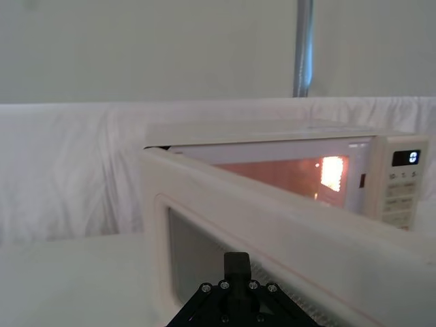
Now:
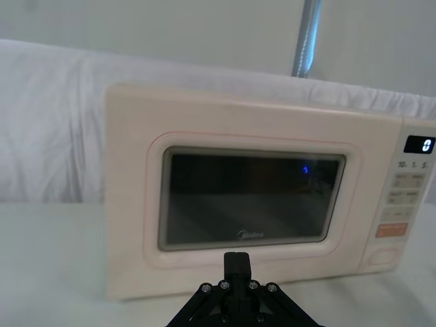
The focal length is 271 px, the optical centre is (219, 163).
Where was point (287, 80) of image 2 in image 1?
[287, 101]
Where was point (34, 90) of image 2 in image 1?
[71, 141]
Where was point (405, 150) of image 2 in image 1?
[393, 164]
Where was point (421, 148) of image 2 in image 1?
[408, 160]
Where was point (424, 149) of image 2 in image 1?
[411, 161]
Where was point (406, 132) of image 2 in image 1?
[391, 149]
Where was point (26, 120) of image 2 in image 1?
[66, 168]
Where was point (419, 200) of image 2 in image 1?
[414, 204]
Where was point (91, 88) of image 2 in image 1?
[117, 134]
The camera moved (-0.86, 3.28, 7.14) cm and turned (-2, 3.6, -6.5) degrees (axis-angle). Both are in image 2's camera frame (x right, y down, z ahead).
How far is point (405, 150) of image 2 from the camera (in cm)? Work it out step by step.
Same point in image 1: (393, 164)
Lens distortion: small
With the camera's turn undone = (393, 164) rotated by (2, -3.6, 6.5) degrees = (369, 173)
Parallax in x = 369 - 405 = -36 px
Pixels from centre = 369 - 219 = 150 px
Depth = (focal length * move right - pixels from centre * move ahead) / parallax = (271 * (-0.86) - 150 * 7.14) / (-36) = (-233.06 - 1071) / (-36) = -1304.06 / (-36) = 36.2 cm
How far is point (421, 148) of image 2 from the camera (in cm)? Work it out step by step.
Same point in image 1: (408, 160)
Lens distortion: small
With the camera's turn undone = (408, 160) rotated by (2, -3.6, 6.5) degrees = (383, 170)
Parallax in x = 383 - 421 = -38 px
Pixels from centre = 383 - 219 = 164 px
Depth = (focal length * move right - pixels from centre * move ahead) / parallax = (271 * (-0.86) - 164 * 7.14) / (-38) = (-233.06 - 1170.96) / (-38) = -1404.02 / (-38) = 36.9 cm
